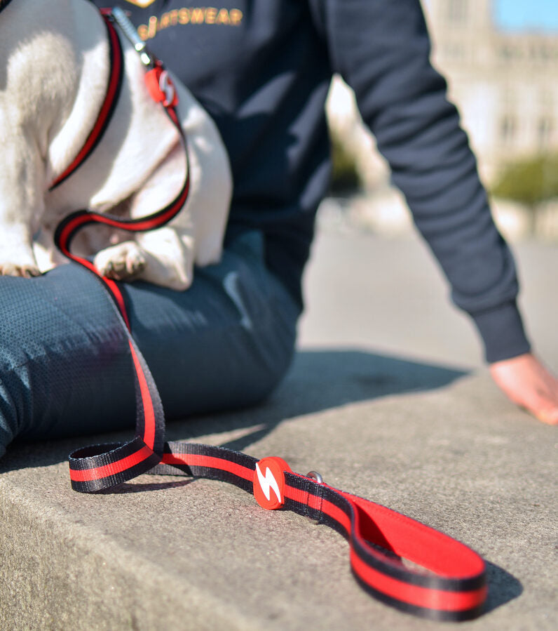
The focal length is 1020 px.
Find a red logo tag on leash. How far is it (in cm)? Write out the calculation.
Pixel: (270, 482)
Opposite edges: (268, 509), (272, 456)
Apparent span = √((272 − 268)² + (509 − 456)²) = 53 px
True span ≈ 4.2 cm
Distance = focal length × true span ÷ apparent span = 1020 × 4.2 ÷ 53 = 80.8 cm
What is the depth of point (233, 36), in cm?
112.5
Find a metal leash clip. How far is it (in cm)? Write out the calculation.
Pixel: (132, 36)
Opposite edges: (113, 8), (152, 67)
Apparent span = √((152 − 113)² + (67 − 8)²) = 71 px
True span ≈ 6.7 cm
Distance = focal length × true span ÷ apparent span = 1020 × 6.7 ÷ 71 = 96.3 cm
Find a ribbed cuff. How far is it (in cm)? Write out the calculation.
Pixel: (502, 332)
Opposite edges: (493, 309), (511, 356)
Apparent span = √((511 − 493)² + (356 − 309)²) = 50 px
True span ≈ 5.9 cm
Distance = focal length × true span ÷ apparent span = 1020 × 5.9 ÷ 50 = 120.4 cm
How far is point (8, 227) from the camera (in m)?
0.910
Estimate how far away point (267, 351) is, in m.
1.126
